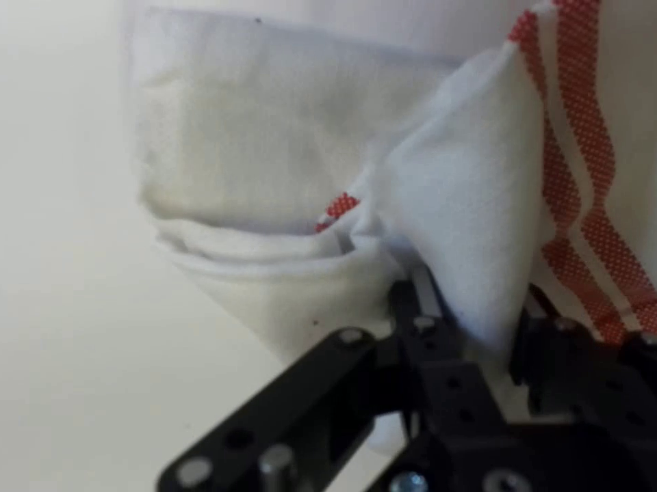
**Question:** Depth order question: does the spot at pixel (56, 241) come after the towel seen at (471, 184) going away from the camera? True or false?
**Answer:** true

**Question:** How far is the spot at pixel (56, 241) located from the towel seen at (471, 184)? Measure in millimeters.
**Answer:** 151

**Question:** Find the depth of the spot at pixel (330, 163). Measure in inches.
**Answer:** 6.4

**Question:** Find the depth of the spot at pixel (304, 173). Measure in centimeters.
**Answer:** 16.6

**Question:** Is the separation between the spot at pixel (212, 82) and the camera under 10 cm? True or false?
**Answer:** false

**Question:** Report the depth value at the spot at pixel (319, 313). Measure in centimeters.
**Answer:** 16.2

